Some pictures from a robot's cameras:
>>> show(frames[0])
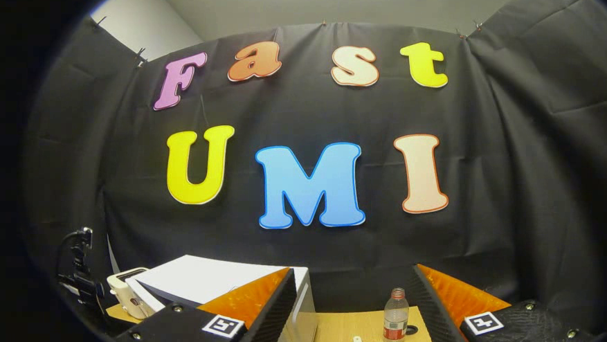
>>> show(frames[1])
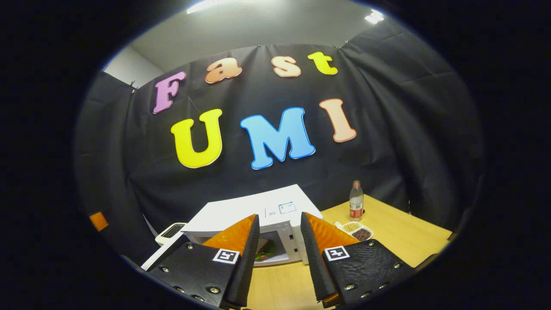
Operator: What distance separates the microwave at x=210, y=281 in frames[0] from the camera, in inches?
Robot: 16.9
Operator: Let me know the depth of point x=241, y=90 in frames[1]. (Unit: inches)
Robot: 26.2
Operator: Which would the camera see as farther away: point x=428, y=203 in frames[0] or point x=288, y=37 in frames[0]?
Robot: point x=288, y=37 in frames[0]
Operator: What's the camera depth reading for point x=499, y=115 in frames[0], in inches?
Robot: 22.9
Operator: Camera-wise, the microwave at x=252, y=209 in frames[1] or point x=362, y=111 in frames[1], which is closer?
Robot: microwave at x=252, y=209 in frames[1]
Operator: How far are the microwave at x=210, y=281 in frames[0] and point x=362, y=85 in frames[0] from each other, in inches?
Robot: 33.1
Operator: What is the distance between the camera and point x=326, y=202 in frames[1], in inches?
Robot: 28.8
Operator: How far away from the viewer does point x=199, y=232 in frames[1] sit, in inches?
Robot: 11.6
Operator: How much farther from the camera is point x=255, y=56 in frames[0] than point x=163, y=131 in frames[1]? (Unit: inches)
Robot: 8.1
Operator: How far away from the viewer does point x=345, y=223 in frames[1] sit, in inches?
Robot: 19.4
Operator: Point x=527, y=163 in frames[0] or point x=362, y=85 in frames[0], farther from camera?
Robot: point x=362, y=85 in frames[0]
